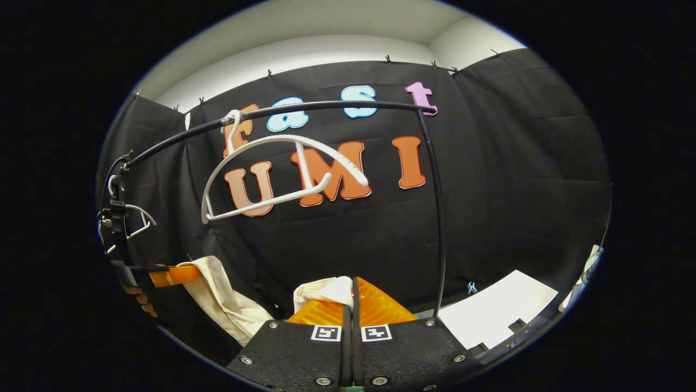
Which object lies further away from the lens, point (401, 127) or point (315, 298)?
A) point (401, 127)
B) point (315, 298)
A

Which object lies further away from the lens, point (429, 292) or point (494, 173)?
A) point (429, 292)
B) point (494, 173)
A

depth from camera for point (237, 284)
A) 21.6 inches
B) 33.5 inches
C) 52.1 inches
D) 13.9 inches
B

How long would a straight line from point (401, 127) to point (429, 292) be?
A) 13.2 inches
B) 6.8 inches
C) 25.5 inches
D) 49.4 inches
D

